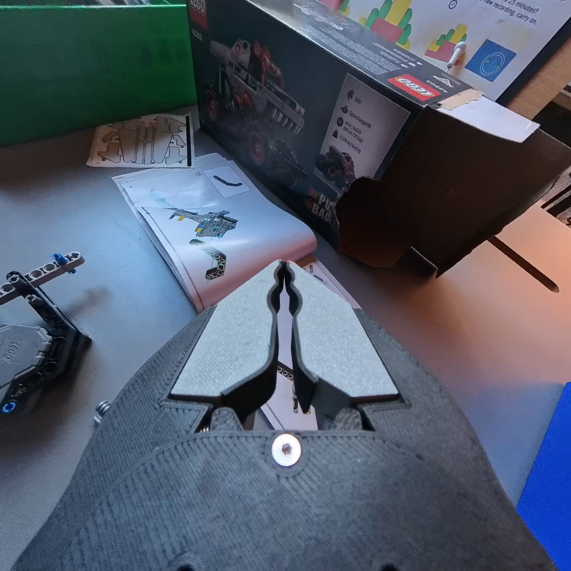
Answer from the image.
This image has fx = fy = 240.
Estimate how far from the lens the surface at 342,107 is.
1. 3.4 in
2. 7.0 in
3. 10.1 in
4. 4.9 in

2.

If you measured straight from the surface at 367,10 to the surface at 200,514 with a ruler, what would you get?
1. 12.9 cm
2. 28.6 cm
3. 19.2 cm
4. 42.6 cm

4.

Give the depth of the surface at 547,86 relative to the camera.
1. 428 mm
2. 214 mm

2.

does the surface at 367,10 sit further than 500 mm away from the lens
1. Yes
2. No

2.

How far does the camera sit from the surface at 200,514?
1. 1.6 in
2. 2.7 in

1.

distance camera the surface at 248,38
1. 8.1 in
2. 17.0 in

1.

